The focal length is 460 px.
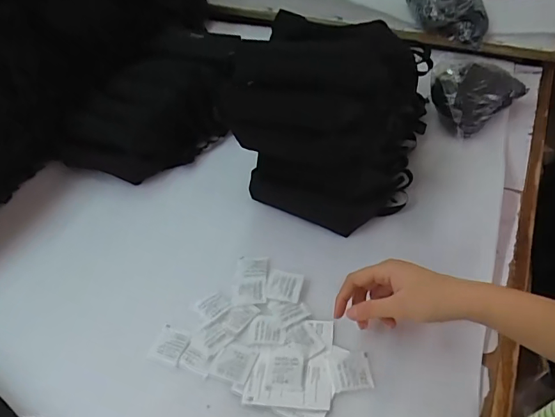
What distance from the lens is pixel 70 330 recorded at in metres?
0.535

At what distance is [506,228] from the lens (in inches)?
23.60

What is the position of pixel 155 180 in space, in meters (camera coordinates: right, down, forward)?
(-0.185, -0.042, 0.696)

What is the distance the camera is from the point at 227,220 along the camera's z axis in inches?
25.19

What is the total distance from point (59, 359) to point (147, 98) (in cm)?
39.8

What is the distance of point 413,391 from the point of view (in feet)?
1.523

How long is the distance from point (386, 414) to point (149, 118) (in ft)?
1.706

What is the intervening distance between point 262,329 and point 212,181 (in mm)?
258

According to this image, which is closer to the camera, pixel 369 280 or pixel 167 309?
pixel 369 280

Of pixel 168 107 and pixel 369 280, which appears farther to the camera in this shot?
pixel 168 107

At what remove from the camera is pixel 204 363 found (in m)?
0.496

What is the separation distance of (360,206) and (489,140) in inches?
10.96

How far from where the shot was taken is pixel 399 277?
45.1 cm

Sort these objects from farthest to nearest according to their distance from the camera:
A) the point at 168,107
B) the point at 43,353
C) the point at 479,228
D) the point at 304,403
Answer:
the point at 168,107
the point at 479,228
the point at 43,353
the point at 304,403

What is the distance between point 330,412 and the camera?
456mm

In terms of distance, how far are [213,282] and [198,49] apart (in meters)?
0.420

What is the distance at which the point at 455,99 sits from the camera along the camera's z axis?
2.288 feet

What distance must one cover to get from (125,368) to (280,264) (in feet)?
0.699

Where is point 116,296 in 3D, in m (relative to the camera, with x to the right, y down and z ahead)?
(-0.199, 0.109, 0.569)

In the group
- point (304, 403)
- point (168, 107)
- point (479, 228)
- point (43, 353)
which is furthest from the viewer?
point (168, 107)

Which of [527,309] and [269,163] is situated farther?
[269,163]

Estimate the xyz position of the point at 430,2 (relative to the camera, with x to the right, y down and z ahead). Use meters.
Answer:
(0.272, -0.367, 0.816)

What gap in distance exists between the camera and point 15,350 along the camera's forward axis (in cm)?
51.8
